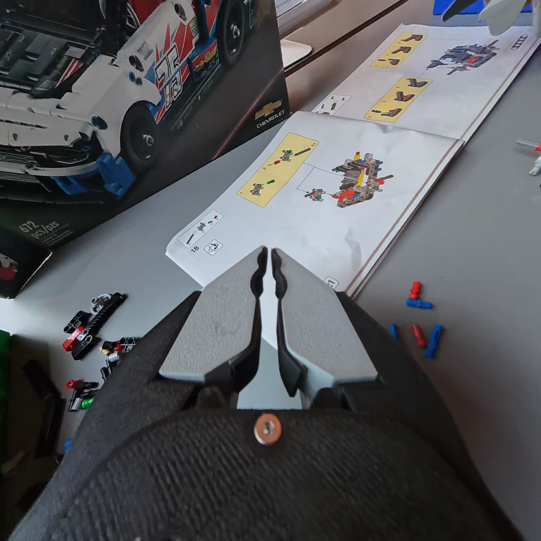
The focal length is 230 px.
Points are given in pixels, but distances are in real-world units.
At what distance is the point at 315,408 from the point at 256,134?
35.8 cm

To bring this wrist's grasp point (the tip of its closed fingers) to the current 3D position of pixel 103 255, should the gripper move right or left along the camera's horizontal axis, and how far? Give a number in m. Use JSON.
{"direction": "left", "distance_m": 0.203}

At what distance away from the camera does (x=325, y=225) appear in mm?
216

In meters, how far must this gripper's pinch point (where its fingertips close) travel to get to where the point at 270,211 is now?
0.10

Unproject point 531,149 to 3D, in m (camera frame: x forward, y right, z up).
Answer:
(0.211, 0.243, 0.112)

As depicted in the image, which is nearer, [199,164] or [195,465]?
[195,465]

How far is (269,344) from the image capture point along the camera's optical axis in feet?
0.58

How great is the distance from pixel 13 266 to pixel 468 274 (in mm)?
463

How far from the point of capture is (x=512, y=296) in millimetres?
157

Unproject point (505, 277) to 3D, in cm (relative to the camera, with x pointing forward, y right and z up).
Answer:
(16.3, 16.9, -0.5)

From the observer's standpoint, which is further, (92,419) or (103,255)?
(103,255)

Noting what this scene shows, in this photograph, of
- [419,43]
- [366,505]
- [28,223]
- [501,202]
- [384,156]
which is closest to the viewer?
[366,505]

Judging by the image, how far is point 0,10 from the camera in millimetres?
170

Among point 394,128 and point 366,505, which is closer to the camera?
point 366,505

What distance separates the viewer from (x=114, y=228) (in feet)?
0.98

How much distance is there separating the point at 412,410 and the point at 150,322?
0.710ft

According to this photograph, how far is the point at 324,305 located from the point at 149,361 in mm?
63

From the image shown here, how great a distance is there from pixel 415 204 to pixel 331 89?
0.26m

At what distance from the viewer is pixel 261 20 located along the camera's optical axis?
0.806ft

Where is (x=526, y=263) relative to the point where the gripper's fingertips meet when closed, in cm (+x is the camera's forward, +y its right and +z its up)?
(1.3, 18.6, -1.0)

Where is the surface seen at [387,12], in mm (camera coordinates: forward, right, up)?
(439, 225, 498)

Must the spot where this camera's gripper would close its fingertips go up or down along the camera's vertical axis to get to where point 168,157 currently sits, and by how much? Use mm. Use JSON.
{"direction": "up", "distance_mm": 131}

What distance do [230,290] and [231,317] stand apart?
0.02 meters

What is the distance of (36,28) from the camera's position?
0.18 meters

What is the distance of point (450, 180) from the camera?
0.21 m

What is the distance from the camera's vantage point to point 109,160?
26.6 centimetres

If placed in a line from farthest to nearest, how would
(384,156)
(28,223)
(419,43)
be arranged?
(419,43), (28,223), (384,156)
